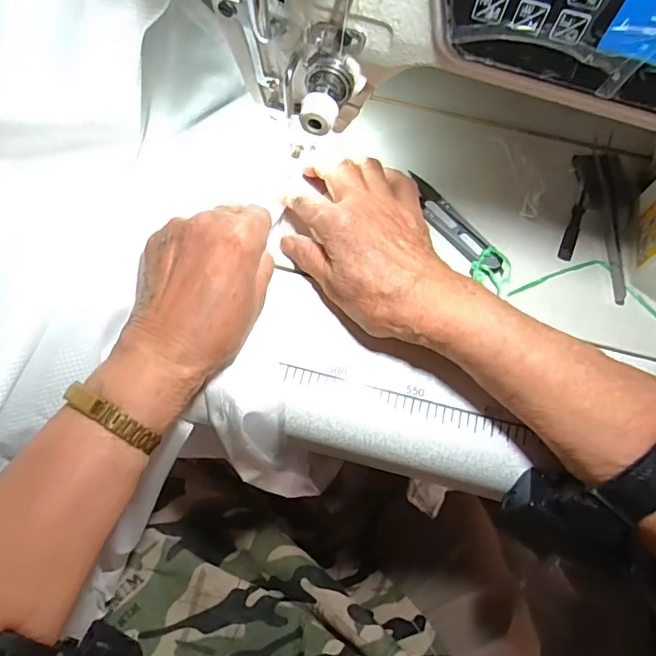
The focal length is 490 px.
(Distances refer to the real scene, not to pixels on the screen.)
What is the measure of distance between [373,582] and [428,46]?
1.534 feet

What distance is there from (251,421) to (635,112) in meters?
0.25

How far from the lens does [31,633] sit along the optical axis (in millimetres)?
217

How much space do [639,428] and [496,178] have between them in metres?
0.22

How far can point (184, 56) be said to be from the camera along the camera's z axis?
0.37m

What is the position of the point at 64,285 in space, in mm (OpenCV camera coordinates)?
(-154, -25, 287)

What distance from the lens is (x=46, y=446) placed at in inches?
9.26

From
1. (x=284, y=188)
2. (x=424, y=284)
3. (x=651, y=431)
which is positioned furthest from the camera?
(x=284, y=188)

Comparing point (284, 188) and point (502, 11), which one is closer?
point (502, 11)

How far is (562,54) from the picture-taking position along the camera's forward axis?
0.20 metres

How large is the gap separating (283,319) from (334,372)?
1.89 inches

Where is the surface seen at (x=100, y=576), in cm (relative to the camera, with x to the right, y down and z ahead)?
(-18.4, 20.1, 39.8)

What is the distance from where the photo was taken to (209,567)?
17.01 inches

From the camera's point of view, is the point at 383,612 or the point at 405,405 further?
the point at 383,612

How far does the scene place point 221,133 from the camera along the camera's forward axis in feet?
1.18

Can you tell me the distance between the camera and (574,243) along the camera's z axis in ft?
1.15

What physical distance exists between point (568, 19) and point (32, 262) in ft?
0.92

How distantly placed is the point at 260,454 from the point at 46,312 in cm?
15.3

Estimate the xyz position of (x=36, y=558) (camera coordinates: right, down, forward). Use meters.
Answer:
(-0.129, 0.102, 0.218)

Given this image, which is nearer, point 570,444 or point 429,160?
point 570,444

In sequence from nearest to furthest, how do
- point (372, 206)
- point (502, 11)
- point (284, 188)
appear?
point (502, 11)
point (372, 206)
point (284, 188)

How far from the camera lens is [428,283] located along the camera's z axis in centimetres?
27.7

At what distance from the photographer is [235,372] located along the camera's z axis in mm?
300
